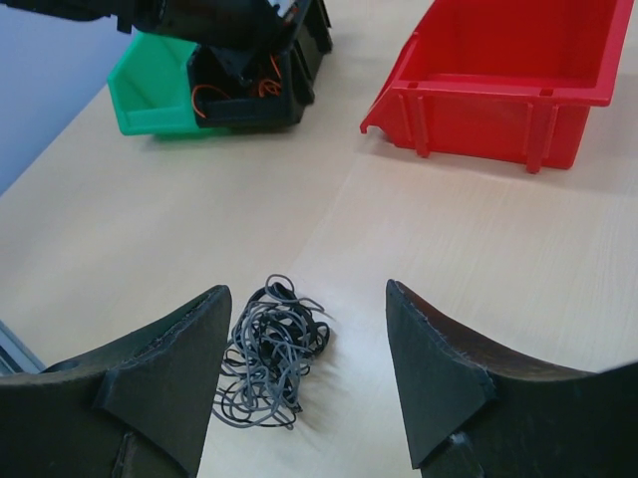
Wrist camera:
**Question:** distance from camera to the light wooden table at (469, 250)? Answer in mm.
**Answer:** About 293mm

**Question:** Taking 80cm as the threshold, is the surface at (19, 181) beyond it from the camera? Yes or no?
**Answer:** No

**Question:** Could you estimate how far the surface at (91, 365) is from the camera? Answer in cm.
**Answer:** About 7.4cm

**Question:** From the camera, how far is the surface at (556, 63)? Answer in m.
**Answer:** About 0.330m

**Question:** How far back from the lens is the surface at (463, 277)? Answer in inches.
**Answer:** About 11.2in

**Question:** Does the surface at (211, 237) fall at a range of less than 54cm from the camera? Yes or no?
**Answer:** Yes

